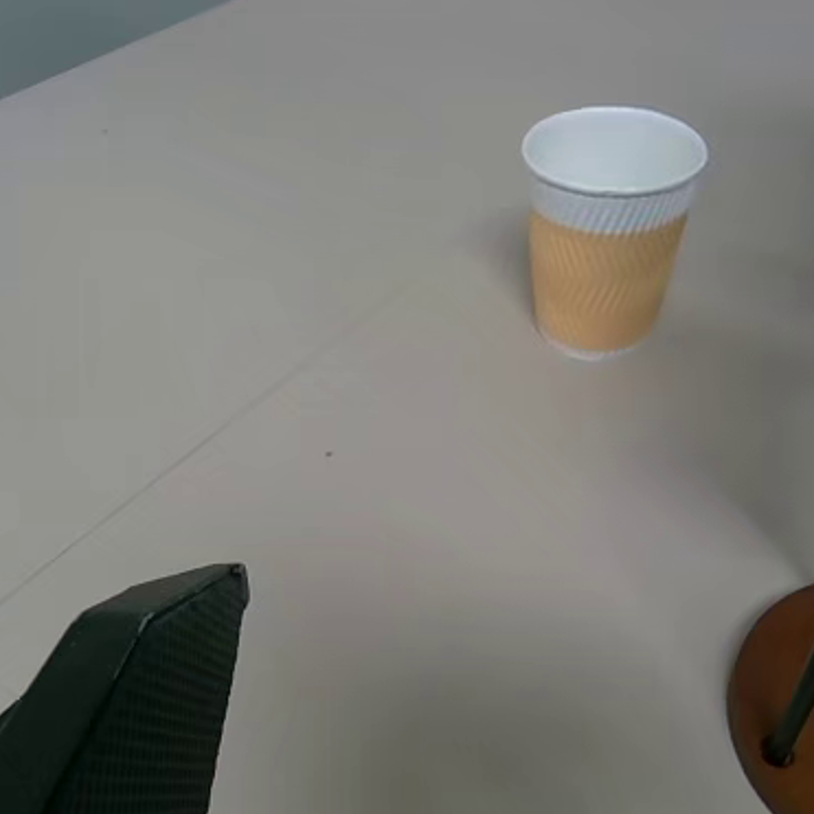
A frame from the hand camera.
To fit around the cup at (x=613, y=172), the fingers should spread 5.8 centimeters.
